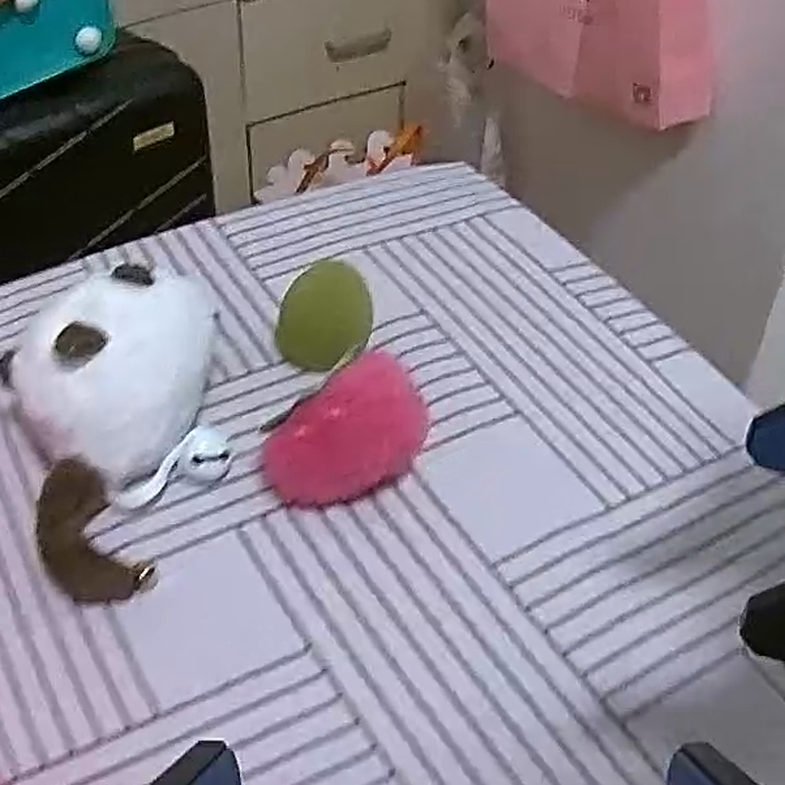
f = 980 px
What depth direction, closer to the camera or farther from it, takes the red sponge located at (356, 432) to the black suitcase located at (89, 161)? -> Farther.
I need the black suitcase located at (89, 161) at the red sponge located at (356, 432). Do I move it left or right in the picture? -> Right.
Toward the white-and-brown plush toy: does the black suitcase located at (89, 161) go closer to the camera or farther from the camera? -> Closer.
